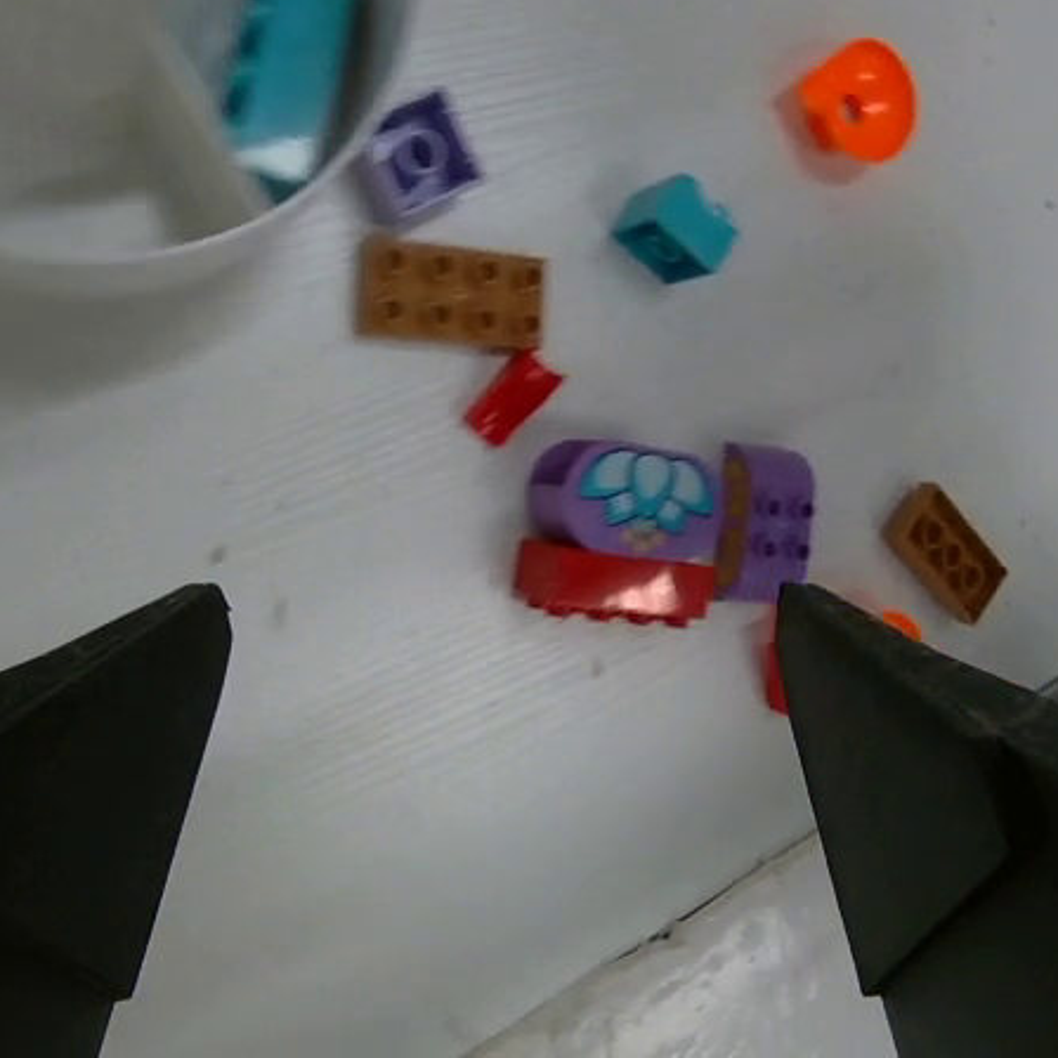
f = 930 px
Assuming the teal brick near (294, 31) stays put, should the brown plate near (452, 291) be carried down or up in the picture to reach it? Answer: up
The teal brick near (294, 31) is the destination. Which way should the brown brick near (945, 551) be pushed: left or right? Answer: left
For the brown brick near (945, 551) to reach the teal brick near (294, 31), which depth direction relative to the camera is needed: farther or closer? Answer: closer
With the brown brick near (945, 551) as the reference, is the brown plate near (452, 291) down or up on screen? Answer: up
